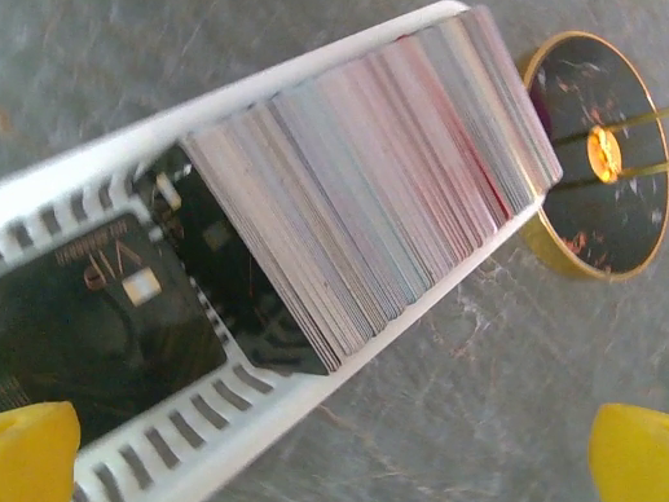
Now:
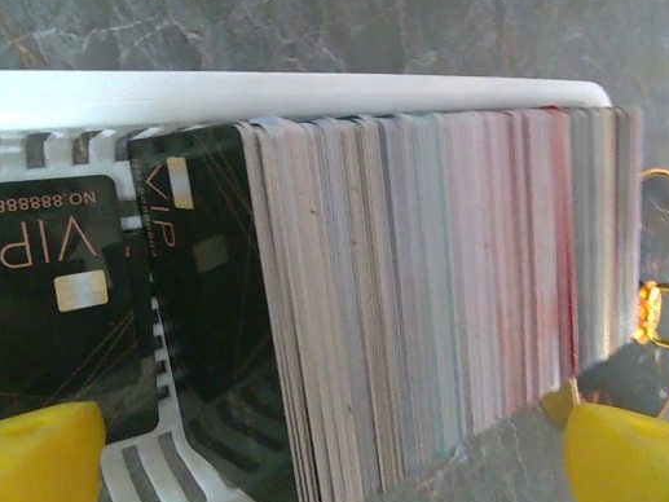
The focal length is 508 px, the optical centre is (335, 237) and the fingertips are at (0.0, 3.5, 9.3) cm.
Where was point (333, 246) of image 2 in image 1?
[269, 187]
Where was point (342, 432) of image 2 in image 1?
[325, 298]
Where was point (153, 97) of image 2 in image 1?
[125, 145]
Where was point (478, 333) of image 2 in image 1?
[405, 209]
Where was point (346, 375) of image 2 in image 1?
[313, 263]
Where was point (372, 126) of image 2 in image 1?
[262, 106]
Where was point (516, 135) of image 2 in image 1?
[377, 67]
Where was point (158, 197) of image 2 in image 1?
[161, 207]
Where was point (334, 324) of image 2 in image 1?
[291, 234]
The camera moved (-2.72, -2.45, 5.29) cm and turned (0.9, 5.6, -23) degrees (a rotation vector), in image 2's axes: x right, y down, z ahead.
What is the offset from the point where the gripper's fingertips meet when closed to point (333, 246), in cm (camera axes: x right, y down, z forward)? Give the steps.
In image 1: (269, 187)
Lens distortion: small
Without the rotation = (269, 187) rotated by (-0.9, -5.6, 23) degrees = (243, 162)
Parallax in x = 243 − 333 = -90 px
Pixels from centre = 243 − 335 = -92 px
Depth = (focal length × move right − pixels from centre × move ahead) / parallax = (508 × (-2.72) − (-92) × 5.29) / (-90) = (-1381.76 − (-486.68)) / (-90) = -895.08 / (-90) = 9.9 cm
Right of the camera = (x − centre x) × depth / focal length = (333 − 335) × 9.9 / 508 = 0.0 cm
Down from the camera = (y − centre y) × depth / focal length = (246 − 237) × 9.9 / 508 = 0.2 cm
Offset = (right, down, depth) − fingertips = (0.0, 0.2, 9.9) − (0.0, 3.5, 9.3) = (0.0, -3.3, 0.6) cm
Between the fingers? no
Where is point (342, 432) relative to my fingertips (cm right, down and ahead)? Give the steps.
In image 1: (325, 298)
Lens distortion: small
Without the rotation = (325, 298) rotated by (-0.9, -5.6, 23) degrees = (251, 288)
Parallax in y = 288 − 432 = -144 px
Pixels from centre = 288 − 237 = 51 px
Depth = (focal length × move down − pixels from centre × move ahead) / parallax = (508 × (-2.45) − 51 × 5.29) / (-144) = (-1244.6 − 269.79) / (-144) = -1514.39 / (-144) = 10.5 cm
Right of the camera = (x − centre x) × depth / focal length = (342 − 335) × 10.5 / 508 = 0.1 cm
Down from the camera = (y − centre y) × depth / focal length = (432 − 237) × 10.5 / 508 = 4.0 cm
Offset = (right, down, depth) − fingertips = (0.1, 4.0, 10.5) − (0.0, 3.5, 9.3) = (0.1, 0.5, 1.2) cm
Between the fingers? maybe
